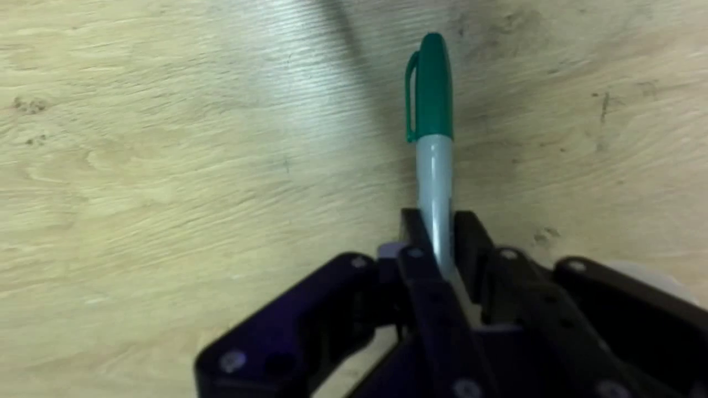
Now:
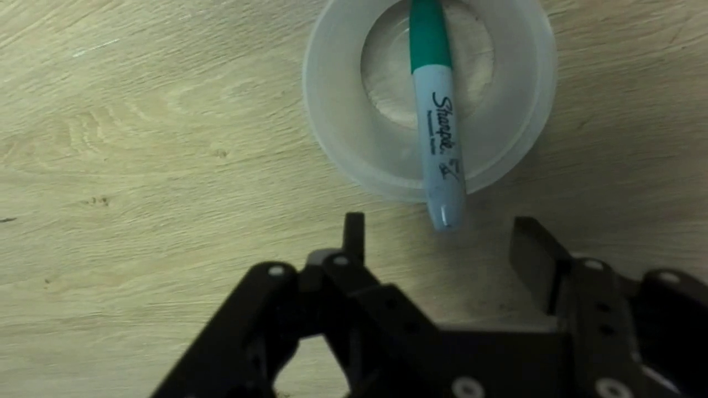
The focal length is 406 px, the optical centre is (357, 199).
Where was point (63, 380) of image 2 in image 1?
out of view
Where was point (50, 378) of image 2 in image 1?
out of view
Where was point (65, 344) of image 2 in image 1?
out of view
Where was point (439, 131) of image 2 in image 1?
moved
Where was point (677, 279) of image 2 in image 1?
on the gripper
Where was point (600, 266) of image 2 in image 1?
on the gripper
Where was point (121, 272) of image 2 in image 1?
out of view
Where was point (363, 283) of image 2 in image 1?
on the gripper
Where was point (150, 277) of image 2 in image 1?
out of view
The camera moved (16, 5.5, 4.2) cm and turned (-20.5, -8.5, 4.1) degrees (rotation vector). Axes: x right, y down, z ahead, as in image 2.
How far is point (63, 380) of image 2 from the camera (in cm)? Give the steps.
Same point in image 1: out of view, so can't triangulate
Estimated depth: about 48.1 cm
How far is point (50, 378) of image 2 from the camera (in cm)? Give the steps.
Same point in image 1: out of view, so can't triangulate
Estimated depth: about 48.5 cm
